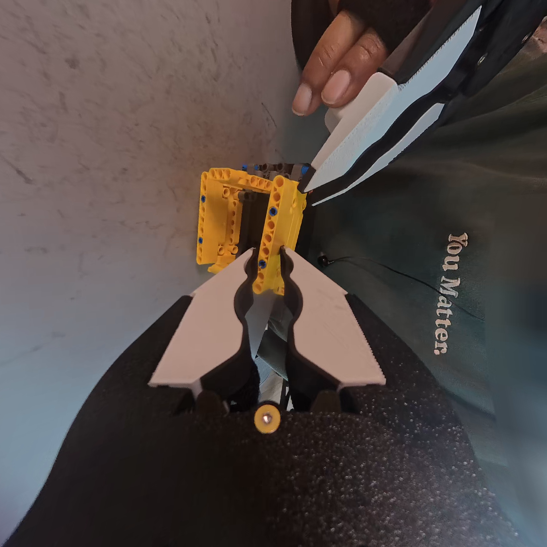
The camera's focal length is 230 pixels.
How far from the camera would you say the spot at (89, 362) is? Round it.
Somewhere near 15 cm.
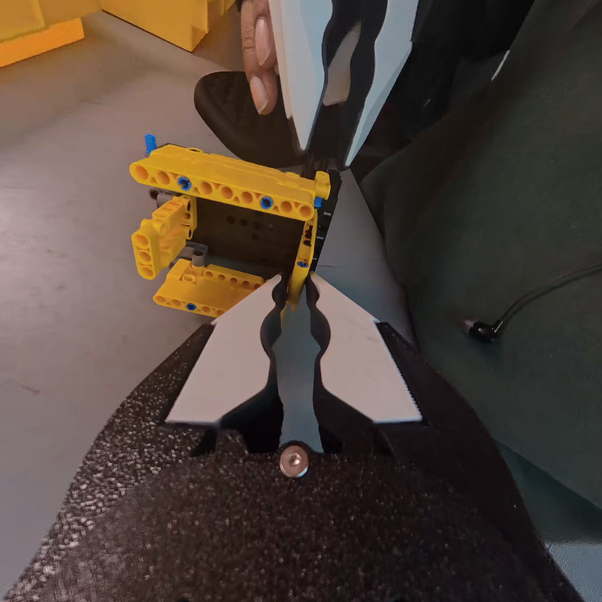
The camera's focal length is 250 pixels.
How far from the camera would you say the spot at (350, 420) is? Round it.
Somewhere near 7 cm.
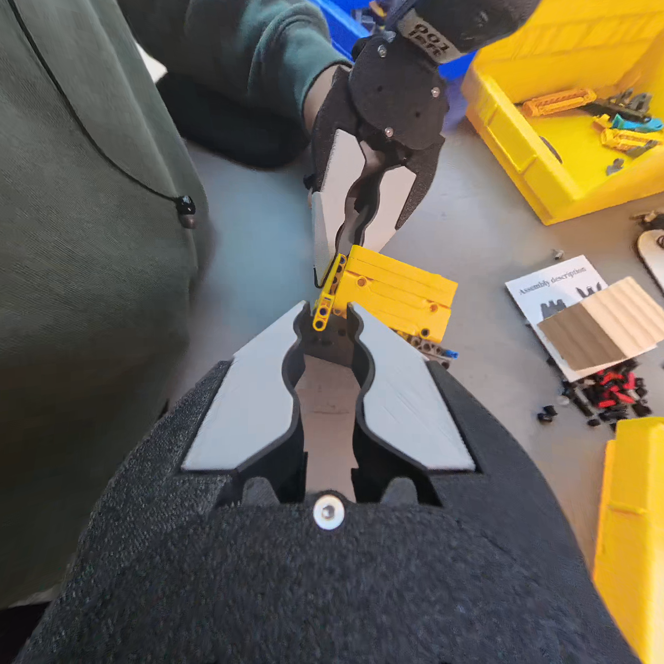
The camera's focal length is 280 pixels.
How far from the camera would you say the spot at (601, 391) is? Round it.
Somewhere near 25 cm.
